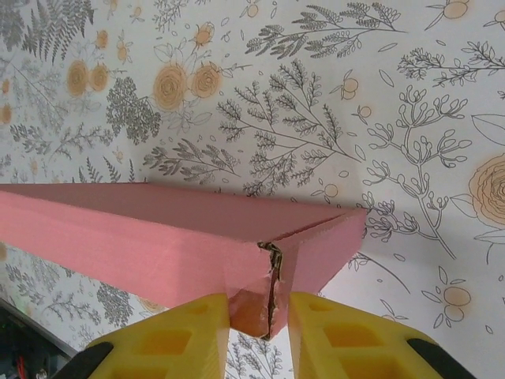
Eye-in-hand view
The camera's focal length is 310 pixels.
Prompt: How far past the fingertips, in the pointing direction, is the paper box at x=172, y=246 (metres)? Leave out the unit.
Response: 0.021

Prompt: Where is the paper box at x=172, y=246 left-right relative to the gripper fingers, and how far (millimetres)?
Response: left by 30

